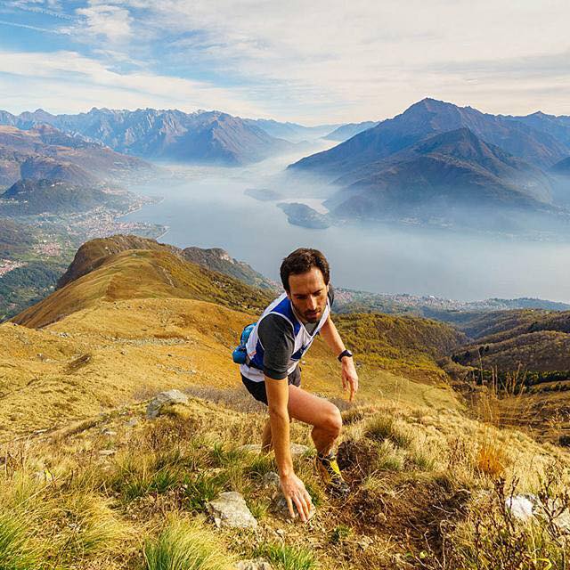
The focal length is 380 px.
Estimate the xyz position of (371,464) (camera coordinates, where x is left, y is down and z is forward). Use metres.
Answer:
(-1.01, 2.09, 4.39)

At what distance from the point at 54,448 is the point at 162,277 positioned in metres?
63.9

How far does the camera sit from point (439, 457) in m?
4.95

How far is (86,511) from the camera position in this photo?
2.77 metres

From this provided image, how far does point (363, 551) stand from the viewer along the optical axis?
9.76ft

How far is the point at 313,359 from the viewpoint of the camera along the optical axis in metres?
46.5

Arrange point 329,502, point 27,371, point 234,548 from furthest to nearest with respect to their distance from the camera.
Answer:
point 27,371, point 329,502, point 234,548

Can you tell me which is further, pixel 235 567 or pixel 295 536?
pixel 295 536

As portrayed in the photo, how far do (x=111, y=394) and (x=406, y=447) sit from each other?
13.2 m

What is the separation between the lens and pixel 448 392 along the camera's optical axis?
181ft

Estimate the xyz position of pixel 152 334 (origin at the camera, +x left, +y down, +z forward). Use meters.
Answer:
(11.54, 4.31, 32.88)

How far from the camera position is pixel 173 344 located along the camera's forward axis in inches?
1278

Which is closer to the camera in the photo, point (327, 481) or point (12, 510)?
point (12, 510)

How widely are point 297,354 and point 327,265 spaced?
1.02 meters

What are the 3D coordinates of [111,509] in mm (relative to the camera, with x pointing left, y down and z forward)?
(1411, 1832, 3070)

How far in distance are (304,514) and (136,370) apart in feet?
64.1

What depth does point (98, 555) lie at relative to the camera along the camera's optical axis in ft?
8.25

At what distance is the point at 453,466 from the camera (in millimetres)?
4117

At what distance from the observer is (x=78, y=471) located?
3.42 metres

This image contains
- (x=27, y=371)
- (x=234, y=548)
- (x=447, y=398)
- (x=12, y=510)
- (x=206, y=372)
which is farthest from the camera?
(x=447, y=398)

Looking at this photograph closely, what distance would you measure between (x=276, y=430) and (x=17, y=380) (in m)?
17.2

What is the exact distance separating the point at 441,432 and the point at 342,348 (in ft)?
19.8

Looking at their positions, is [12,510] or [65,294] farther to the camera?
[65,294]
